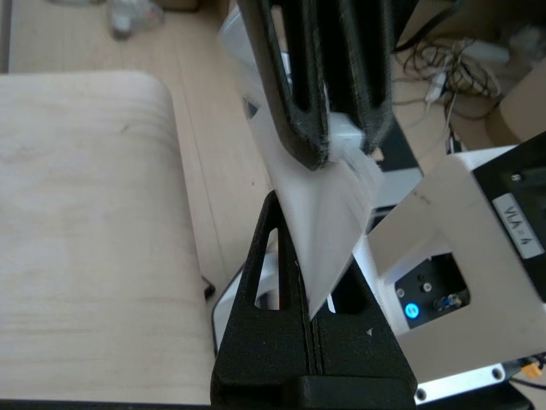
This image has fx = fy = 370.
Relative to the camera, is the spot at pixel (x=172, y=247) nearer than the spot at pixel (x=458, y=120)?
1: No 2: Yes

2

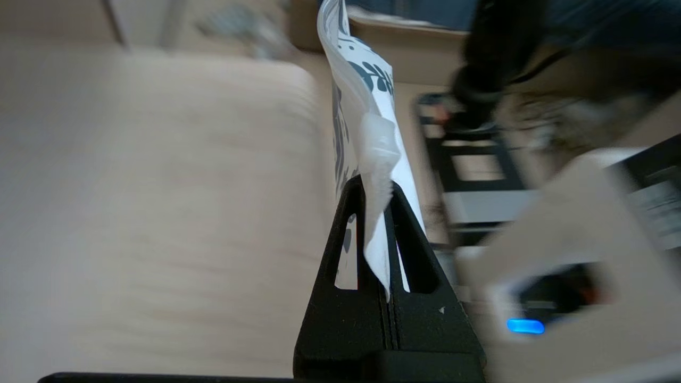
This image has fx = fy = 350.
Relative to the camera, is the spot at pixel (x=541, y=172) nearer than the spot at pixel (x=173, y=126)?
1: No 2: Yes

1

